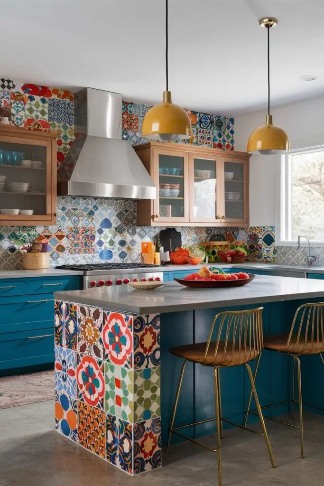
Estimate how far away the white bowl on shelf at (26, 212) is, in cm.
498.8
